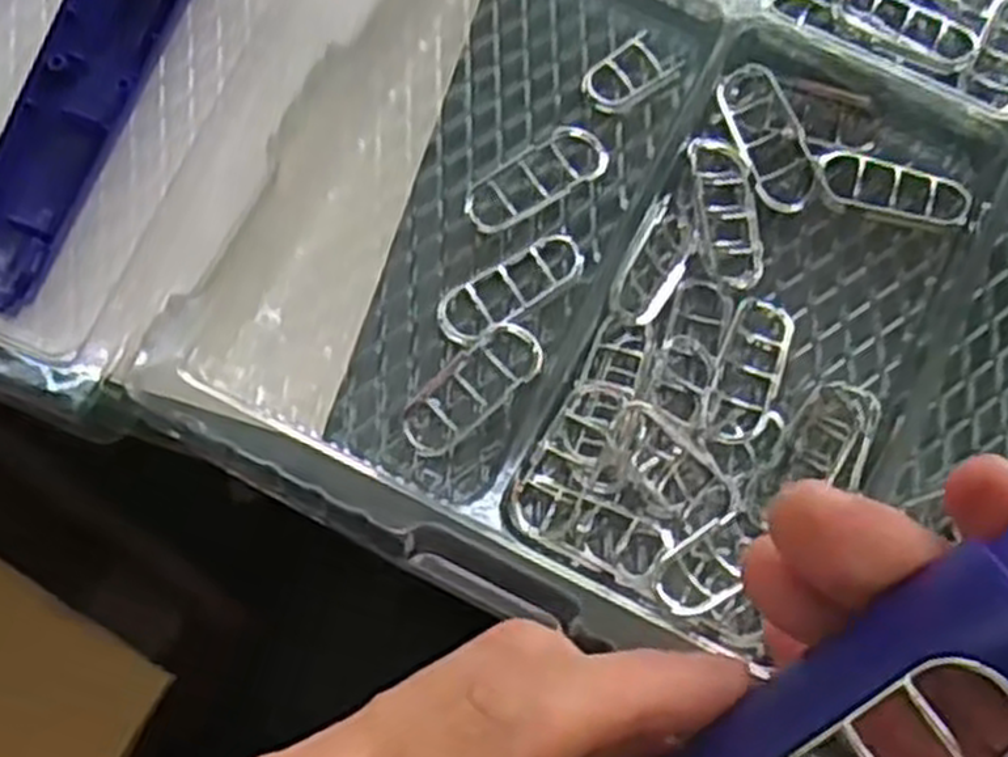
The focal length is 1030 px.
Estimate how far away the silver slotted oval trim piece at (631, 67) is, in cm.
36.8
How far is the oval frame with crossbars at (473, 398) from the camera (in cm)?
33.5
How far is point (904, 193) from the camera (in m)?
0.352
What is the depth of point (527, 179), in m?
0.352
